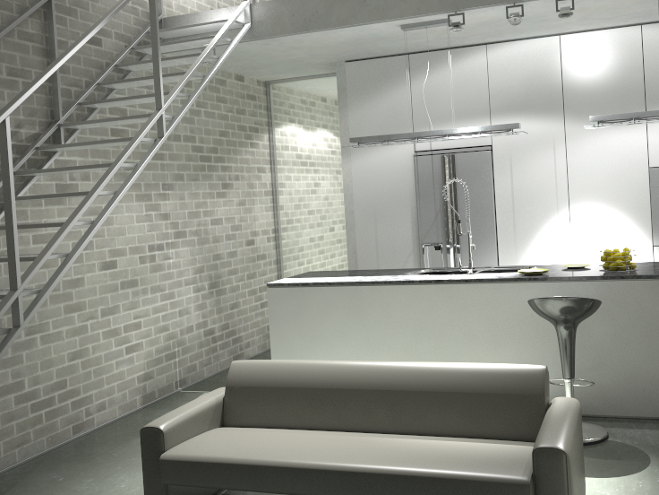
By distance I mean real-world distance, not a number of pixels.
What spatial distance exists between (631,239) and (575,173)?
0.77 metres

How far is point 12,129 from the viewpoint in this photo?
532cm

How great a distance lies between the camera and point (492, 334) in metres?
5.71

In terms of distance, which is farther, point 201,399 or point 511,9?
point 511,9

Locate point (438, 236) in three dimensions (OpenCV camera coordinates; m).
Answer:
(1.06, -0.11, 7.70)

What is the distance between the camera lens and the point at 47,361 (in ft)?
18.3

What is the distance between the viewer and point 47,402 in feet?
18.3

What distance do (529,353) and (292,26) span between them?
3.22 meters

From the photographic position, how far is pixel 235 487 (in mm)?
3807

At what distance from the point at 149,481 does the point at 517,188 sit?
4634 mm

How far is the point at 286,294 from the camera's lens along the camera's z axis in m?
6.28

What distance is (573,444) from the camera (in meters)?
3.48

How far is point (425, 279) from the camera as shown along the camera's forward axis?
5.89 m

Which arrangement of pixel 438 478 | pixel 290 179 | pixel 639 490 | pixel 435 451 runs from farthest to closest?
pixel 290 179 → pixel 639 490 → pixel 435 451 → pixel 438 478

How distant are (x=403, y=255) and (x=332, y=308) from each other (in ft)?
6.29

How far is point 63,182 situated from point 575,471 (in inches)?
159

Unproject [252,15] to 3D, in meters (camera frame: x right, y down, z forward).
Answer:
(-0.65, -1.95, 6.63)

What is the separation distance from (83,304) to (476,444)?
335 cm

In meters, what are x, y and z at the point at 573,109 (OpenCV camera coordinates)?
(2.23, -1.26, 7.19)

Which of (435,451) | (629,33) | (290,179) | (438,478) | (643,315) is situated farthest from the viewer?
(290,179)

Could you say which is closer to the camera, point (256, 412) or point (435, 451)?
point (435, 451)

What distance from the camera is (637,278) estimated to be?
5.33 m

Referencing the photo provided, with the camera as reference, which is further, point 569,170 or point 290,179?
point 290,179
